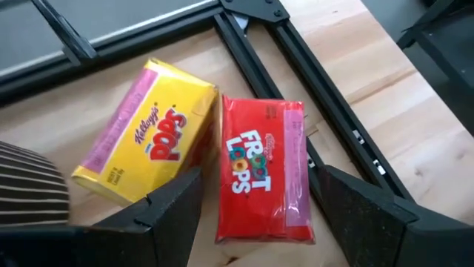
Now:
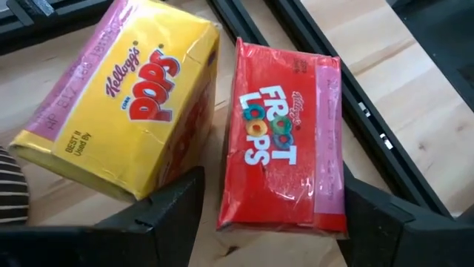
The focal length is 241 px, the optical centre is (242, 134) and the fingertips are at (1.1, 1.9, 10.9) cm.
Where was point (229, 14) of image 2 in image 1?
[238, 53]
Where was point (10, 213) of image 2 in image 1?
[55, 217]
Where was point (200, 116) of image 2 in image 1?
[206, 146]
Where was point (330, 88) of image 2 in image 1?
[295, 128]
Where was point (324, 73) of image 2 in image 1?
[290, 116]
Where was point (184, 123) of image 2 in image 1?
[191, 156]
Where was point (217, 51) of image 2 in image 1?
[217, 103]
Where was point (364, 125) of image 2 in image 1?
[357, 152]
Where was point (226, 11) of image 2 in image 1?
[235, 50]
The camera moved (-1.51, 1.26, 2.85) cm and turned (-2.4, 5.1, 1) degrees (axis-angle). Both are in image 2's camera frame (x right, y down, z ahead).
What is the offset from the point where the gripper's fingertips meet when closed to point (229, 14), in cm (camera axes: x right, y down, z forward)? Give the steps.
Same point in image 1: (238, 53)
Lens distortion: small
With the camera's turn undone = (238, 53) rotated by (2.4, -5.1, -1) degrees = (215, 41)
Disparity in y = 41 - 14 = 27 px
Pixels from centre = 41 - 134 = -93 px
Depth = (focal length * move down - pixels from centre * move ahead) / disparity = (241 * 1.26 - (-93) * 2.85) / 27 = (303.66 - (-265.05)) / 27 = 568.71 / 27 = 21.1 cm
Right of the camera = (x - centre x) * depth / focal length = (229 - 242) * 21.1 / 241 = -1.1 cm
Down from the camera = (y - centre y) * depth / focal length = (14 - 134) * 21.1 / 241 = -10.5 cm
From the fingertips = (right, down, depth) - fingertips = (-1.1, -10.5, 21.1) - (1.1, 1.9, 10.9) = (-2.2, -12.4, 10.2) cm
Between the fingers? no
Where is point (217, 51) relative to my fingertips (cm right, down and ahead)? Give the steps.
Same point in image 1: (217, 103)
Lens distortion: small
With the camera's turn undone = (217, 103) rotated by (2.4, -5.1, -1) degrees = (194, 93)
Disparity in y = 93 - 51 = 42 px
Pixels from centre = 93 - 134 = -41 px
Depth = (focal length * move down - pixels from centre * move ahead) / disparity = (241 * 1.26 - (-41) * 2.85) / 42 = (303.66 - (-116.85)) / 42 = 420.51 / 42 = 10.0 cm
Right of the camera = (x - centre x) * depth / focal length = (217 - 242) * 10.0 / 241 = -1.0 cm
Down from the camera = (y - centre y) * depth / focal length = (51 - 134) * 10.0 / 241 = -3.4 cm
From the fingertips = (right, down, depth) - fingertips = (-1.0, -3.4, 10.0) - (1.1, 1.9, 10.9) = (-2.1, -5.3, -0.9) cm
Between the fingers? no
